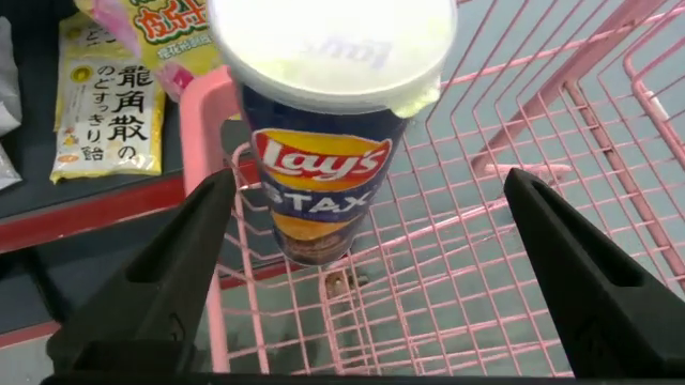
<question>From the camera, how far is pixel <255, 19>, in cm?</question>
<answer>8.3 cm</answer>
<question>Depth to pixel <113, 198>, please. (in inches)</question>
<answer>16.7 in</answer>
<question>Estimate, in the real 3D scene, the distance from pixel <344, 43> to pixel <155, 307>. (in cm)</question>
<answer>7.2 cm</answer>
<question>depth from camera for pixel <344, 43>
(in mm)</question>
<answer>86 mm</answer>
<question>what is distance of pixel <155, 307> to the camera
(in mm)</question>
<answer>70 mm</answer>
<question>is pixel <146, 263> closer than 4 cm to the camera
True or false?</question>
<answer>false</answer>
